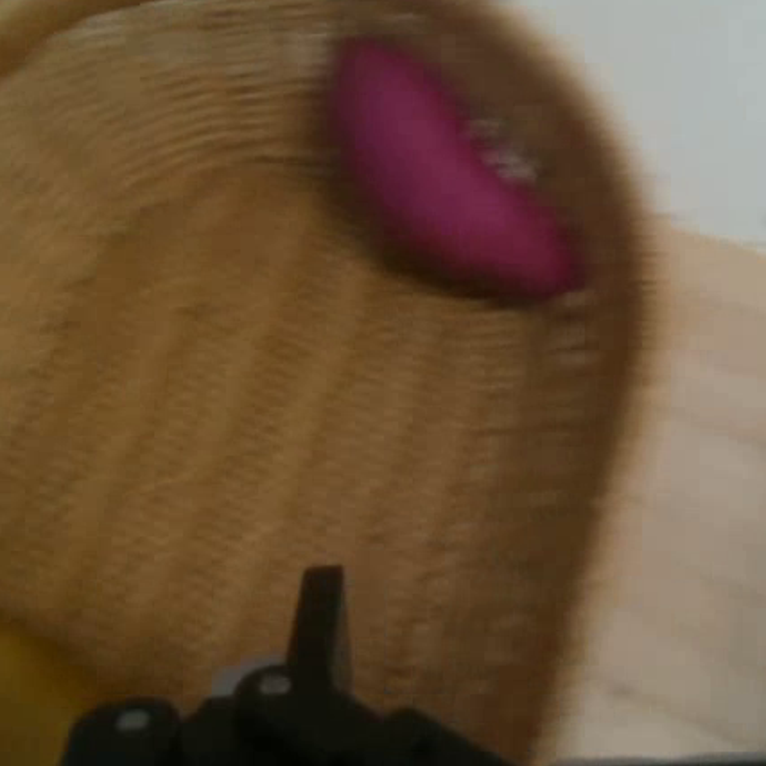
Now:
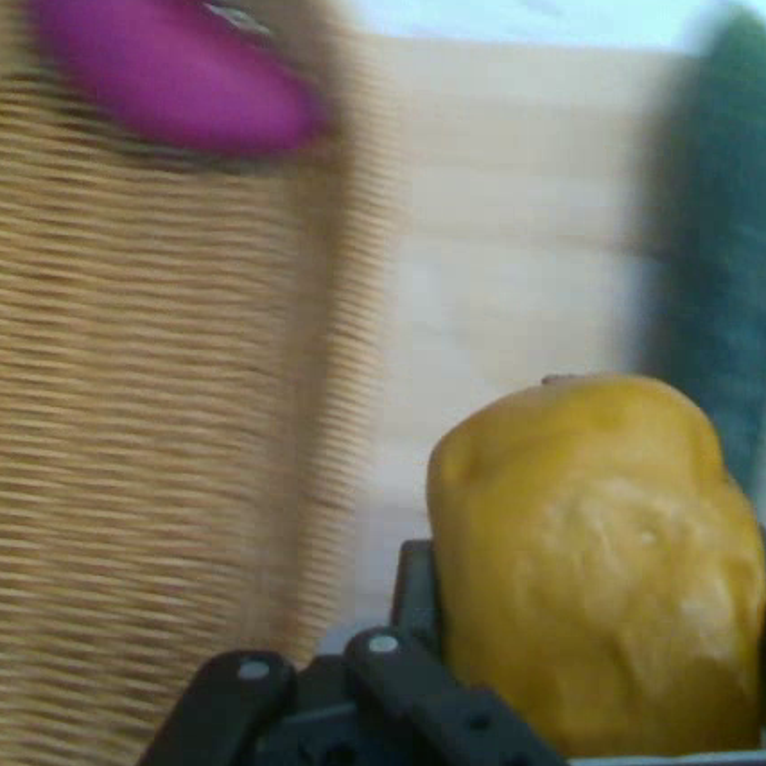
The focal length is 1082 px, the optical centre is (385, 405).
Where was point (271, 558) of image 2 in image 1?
[445, 673]
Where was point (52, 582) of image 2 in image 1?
[228, 634]
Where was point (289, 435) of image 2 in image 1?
[491, 559]
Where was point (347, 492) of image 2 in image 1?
[558, 635]
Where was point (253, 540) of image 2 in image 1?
[431, 651]
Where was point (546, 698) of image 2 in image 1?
out of view
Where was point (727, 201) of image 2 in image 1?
out of view
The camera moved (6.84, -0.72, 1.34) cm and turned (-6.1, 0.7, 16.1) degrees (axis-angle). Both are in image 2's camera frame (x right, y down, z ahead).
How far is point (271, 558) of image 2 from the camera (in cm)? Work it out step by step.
Same point in image 1: (445, 673)
Lens distortion: small
Corrected for the turn = (445, 673) rotated by (6.1, -0.7, -16.1) degrees = (486, 530)
Shift in x = 486 - 271 = 215 px
Pixels from centre = 486 - 385 = 101 px
Depth = (focal length × move right - pixels from centre × move ahead) / shift = (1082 × 6.84 - 101 × 1.34) / 215 = (7400.88 - 135.34) / 215 = 7265.54 / 215 = 33.8 cm
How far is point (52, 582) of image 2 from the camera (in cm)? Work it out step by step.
Same point in image 1: (228, 634)
Lens distortion: small
Corrected for the turn = (228, 634) rotated by (6.1, -0.7, -16.1) degrees = (270, 553)
Shift in x = 270 - 52 = 218 px
Pixels from centre = 270 - 385 = -115 px
Depth = (focal length × move right - pixels from centre × move ahead) / shift = (1082 × 6.84 - (-115) × 1.34) / 218 = (7400.88 - (-154.1)) / 218 = 7554.98 / 218 = 34.7 cm
